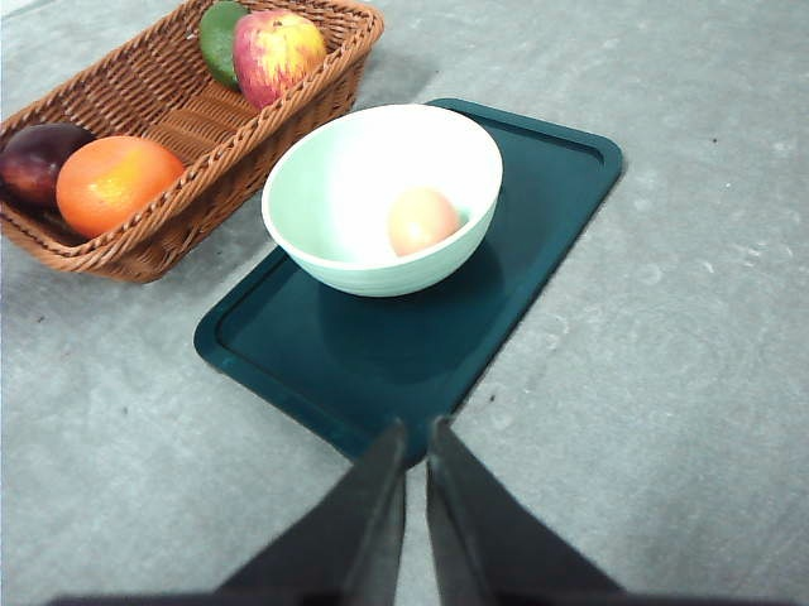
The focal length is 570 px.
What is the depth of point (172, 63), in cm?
47.4
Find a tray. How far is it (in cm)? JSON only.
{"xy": [346, 362], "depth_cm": 31.5}
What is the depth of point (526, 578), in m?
0.07
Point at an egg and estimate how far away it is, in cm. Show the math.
Position in the image: (422, 217)
Endpoints: (388, 233), (449, 202)
Apparent span = sqrt((449 - 388)**2 + (233 - 202)**2) = 68 px
True span ~ 4.1 cm
Distance = focal length * true span / apparent span = 570 * 4.1 / 68 = 34.4 cm
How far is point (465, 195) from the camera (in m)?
0.34
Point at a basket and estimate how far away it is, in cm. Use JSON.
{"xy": [153, 89], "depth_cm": 46.8}
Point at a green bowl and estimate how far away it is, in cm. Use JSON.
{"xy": [330, 192], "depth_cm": 35.6}
